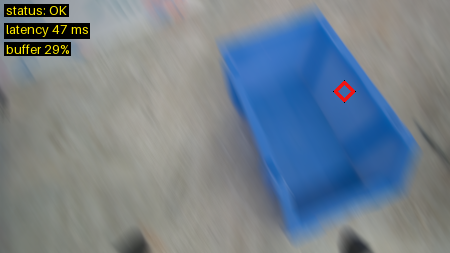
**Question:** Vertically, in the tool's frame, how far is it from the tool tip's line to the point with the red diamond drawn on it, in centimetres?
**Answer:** 0.7 up

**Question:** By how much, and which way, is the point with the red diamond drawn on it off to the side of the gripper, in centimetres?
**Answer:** 13.9 to the right

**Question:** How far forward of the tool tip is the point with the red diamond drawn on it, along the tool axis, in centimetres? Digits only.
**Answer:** 20.4

